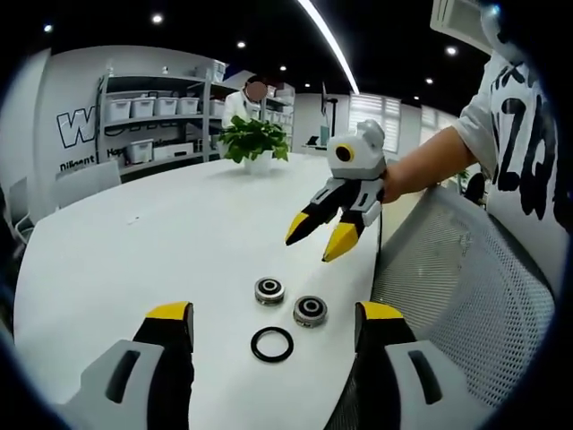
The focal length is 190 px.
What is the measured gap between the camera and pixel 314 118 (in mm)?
5070

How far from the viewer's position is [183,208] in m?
0.52

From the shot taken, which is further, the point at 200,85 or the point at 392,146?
the point at 392,146

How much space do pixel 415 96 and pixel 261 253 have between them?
590.2 cm

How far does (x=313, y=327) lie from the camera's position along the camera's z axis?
0.21 metres

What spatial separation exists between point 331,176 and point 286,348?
3.195 feet

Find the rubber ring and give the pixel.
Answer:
(255, 344)

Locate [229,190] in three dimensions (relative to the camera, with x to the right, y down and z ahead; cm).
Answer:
(-19.7, -10.7, 69.0)

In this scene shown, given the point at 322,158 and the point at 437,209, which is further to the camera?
the point at 322,158

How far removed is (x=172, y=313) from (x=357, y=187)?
25.6cm

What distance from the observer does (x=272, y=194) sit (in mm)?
658

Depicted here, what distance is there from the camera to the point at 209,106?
7.011ft

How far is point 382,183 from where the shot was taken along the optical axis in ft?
0.73

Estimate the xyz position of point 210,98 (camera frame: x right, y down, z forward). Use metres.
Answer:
(-1.146, -1.928, 2.460)

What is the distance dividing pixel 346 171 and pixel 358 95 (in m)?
5.83

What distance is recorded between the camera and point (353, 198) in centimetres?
26.5

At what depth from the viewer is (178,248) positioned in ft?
1.11

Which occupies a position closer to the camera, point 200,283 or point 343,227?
point 343,227
